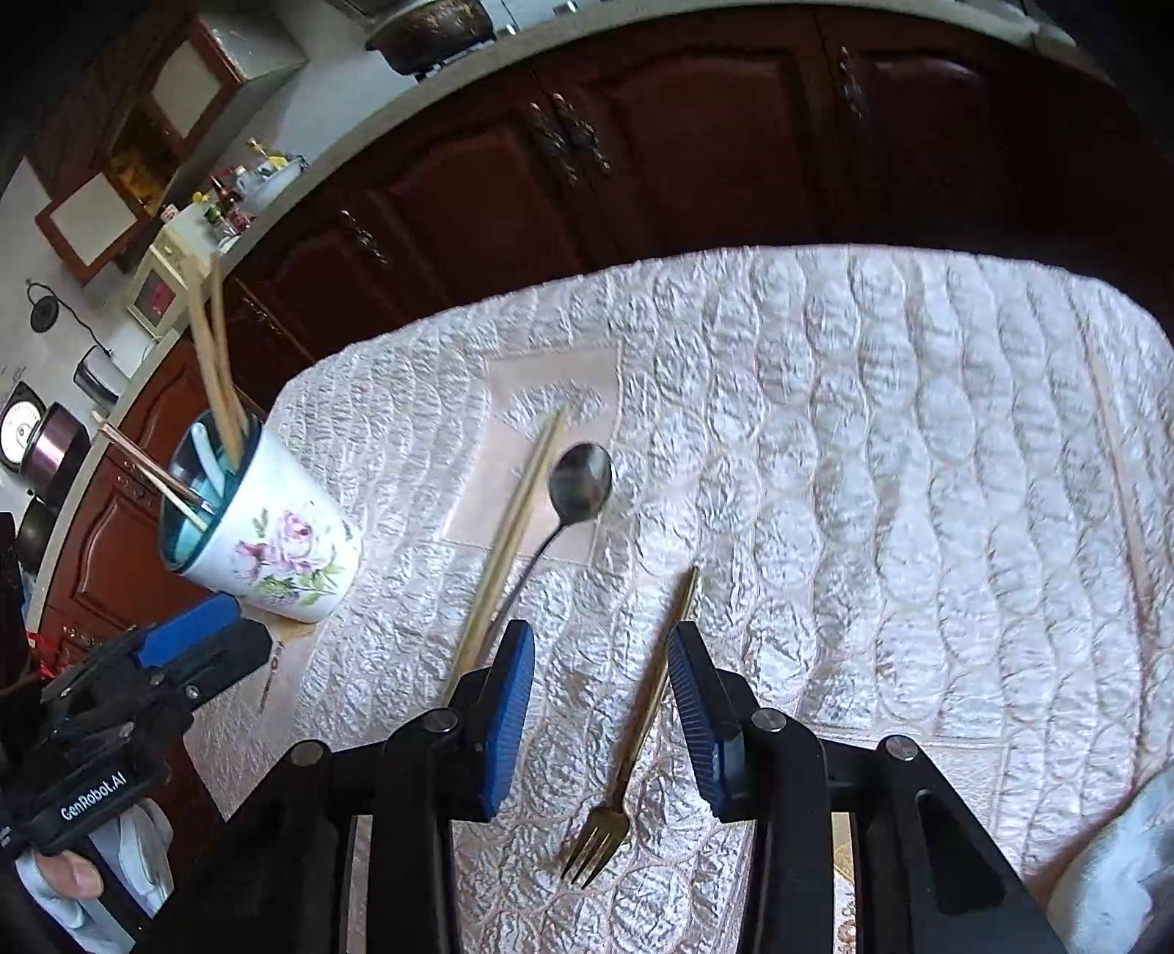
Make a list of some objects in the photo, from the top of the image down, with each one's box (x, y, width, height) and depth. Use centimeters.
1. wooden chopsticks: [443, 407, 125, 295], 24.4 cm
2. white floral cup: [158, 420, 204, 202], 22.4 cm
3. metal spoon: [477, 443, 136, 224], 22.7 cm
4. gold fork: [561, 565, 138, 322], 15.2 cm

